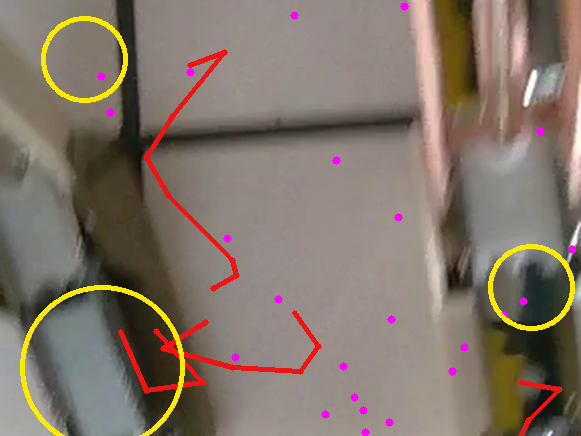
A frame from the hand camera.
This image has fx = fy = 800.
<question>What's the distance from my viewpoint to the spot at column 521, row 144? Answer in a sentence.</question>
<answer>The spot at column 521, row 144 is at a depth of 11.5cm.</answer>
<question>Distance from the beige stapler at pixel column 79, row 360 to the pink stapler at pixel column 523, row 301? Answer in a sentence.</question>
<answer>The estimated distance from the beige stapler at pixel column 79, row 360 to the pink stapler at pixel column 523, row 301 is 7.3cm.</answer>
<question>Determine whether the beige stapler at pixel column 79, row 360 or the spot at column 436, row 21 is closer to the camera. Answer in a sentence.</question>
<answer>Looking at the beige stapler at pixel column 79, row 360 and the spot at column 436, row 21, what sits nearer the lens is the spot at column 436, row 21.</answer>
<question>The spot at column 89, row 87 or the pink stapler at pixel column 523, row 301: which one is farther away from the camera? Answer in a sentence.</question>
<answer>Of the spot at column 89, row 87 and the pink stapler at pixel column 523, row 301, the camera is farther from the spot at column 89, row 87.</answer>
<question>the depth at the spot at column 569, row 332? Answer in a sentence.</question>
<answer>The camera's distance to the spot at column 569, row 332 comes out to 11.9cm.</answer>
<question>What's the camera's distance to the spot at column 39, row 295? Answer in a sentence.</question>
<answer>The estimated depth of the spot at column 39, row 295 from the camera is 13.4cm.</answer>
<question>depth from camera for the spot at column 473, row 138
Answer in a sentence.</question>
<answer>The spot at column 473, row 138 has a depth from the camera of 11.5cm.</answer>
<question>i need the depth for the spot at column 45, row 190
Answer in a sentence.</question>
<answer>The camera is separated from the spot at column 45, row 190 by 13.1cm.</answer>
